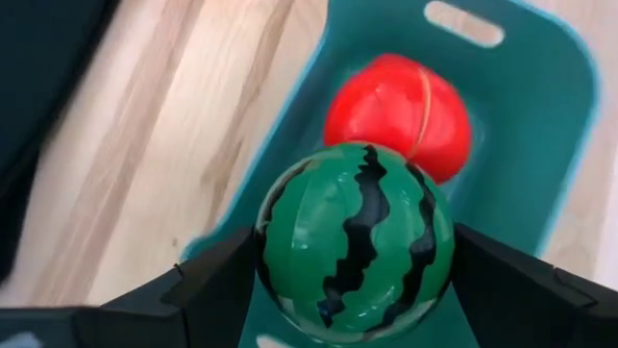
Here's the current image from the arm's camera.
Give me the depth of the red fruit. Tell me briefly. Maybe 4.7 in.
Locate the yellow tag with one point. I can't see the yellow tag here.
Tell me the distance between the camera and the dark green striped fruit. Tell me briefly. It's roughly 3.0 in from the lens.
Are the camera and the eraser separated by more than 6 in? The camera can't see the eraser from here.
